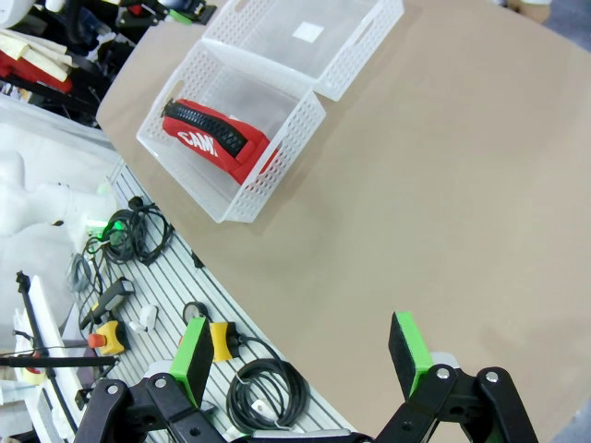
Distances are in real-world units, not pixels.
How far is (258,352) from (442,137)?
483 millimetres

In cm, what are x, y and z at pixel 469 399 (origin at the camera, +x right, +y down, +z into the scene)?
(5.4, 5.3, 8.4)

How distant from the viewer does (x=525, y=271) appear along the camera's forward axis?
30.6cm

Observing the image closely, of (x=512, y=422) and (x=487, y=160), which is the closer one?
(x=512, y=422)

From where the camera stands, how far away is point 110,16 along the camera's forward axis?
4.333 ft

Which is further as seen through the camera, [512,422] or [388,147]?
[388,147]

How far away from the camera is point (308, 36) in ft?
1.629

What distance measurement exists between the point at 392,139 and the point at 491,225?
0.535 ft

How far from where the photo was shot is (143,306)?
773 mm

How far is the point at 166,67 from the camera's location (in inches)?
26.82

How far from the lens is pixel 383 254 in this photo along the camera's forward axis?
38.9cm

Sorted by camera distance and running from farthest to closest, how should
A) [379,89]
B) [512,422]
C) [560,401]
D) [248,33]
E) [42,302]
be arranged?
[42,302] → [248,33] → [379,89] → [560,401] → [512,422]

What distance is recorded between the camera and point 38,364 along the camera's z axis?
48.6 centimetres

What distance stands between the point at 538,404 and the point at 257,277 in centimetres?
40.6

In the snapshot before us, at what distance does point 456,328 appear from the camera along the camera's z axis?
33.4cm

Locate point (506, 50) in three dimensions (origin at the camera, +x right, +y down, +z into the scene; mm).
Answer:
(285, -240, 343)

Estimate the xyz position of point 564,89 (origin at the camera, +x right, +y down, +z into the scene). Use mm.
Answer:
(343, -177, 300)

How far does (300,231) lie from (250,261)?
8.8cm

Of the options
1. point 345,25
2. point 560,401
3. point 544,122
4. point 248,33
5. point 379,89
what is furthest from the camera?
point 248,33

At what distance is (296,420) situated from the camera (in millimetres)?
530

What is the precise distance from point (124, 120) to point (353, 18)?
0.583 m

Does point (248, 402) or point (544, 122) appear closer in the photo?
point (544, 122)

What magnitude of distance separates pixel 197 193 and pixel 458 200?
0.342m
